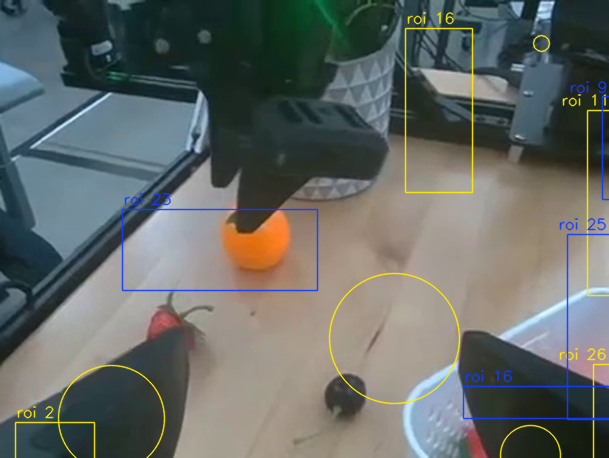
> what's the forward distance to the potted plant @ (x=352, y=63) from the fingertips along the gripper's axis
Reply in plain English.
Moving straight along its axis, the tool tip reaches the level of the potted plant @ (x=352, y=63) after 12.8 inches.
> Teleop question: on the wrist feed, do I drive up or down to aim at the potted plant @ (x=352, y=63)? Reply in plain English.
To be aimed dead at the potted plant @ (x=352, y=63), I should move in my camera view up.
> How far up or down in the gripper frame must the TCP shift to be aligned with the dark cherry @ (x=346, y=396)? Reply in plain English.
Aligning the fingers with the dark cherry @ (x=346, y=396), as seen in the wrist camera, takes a vertical move of 4.4 inches down.
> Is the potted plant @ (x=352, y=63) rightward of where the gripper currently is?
yep
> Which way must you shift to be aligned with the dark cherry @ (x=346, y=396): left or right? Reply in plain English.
Relative to the gripper, the dark cherry @ (x=346, y=396) is on the right.
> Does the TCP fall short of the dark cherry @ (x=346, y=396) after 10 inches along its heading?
nope
